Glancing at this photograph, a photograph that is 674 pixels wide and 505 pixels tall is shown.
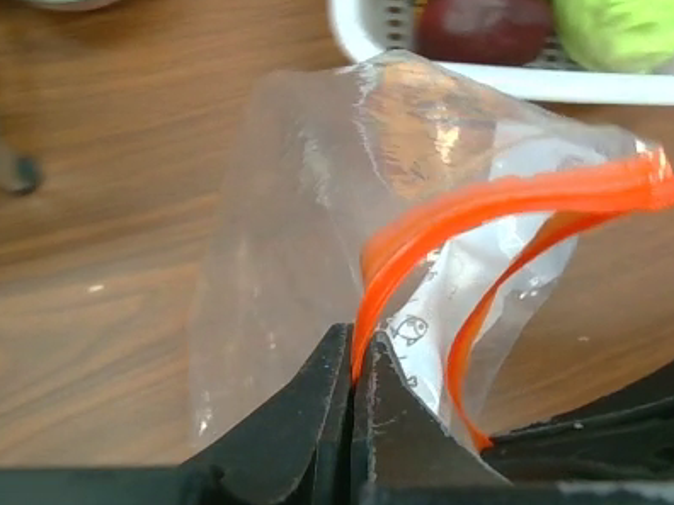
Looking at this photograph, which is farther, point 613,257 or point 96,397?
point 613,257

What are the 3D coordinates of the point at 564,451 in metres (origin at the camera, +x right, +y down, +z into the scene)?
(0.071, 0.062, 0.203)

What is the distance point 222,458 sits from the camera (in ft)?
0.266

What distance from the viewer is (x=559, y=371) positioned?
0.431 m

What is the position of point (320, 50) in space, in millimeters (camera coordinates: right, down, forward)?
(-10, -134, 436)

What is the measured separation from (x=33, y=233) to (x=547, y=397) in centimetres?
33.5

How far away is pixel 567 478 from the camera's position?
8.02 inches

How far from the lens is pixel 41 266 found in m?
0.405

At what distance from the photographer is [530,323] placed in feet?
1.418

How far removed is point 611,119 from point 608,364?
17.2 centimetres

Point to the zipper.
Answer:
[523, 201]

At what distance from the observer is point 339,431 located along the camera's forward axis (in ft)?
0.304

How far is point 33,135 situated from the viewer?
41.2cm

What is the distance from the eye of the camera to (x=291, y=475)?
7.6 centimetres

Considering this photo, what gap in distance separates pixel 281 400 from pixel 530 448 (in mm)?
140

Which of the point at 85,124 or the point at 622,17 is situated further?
the point at 85,124

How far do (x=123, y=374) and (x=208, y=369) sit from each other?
4.9 centimetres

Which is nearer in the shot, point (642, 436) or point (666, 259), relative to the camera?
point (642, 436)
